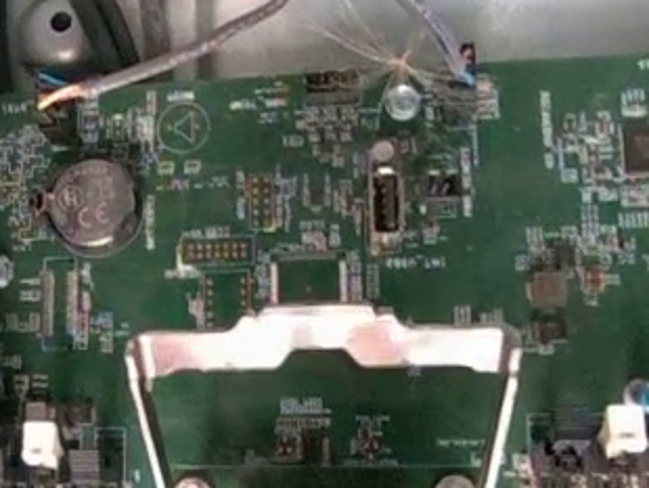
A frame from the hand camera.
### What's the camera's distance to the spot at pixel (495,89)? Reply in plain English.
From where the picture was taken, the spot at pixel (495,89) is about 0.195 m away.

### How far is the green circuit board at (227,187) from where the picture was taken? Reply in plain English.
The distance from the camera to the green circuit board at (227,187) comes out to 0.190 m.

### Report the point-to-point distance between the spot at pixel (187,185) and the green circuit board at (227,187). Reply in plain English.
The spot at pixel (187,185) and the green circuit board at (227,187) sit about 0.009 m from each other.

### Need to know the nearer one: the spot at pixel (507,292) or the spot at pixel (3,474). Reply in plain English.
Of the spot at pixel (507,292) and the spot at pixel (3,474), the one in front from the camera's view is the spot at pixel (3,474).

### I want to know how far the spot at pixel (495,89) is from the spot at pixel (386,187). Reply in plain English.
The spot at pixel (495,89) and the spot at pixel (386,187) sit about 0.037 m from each other.

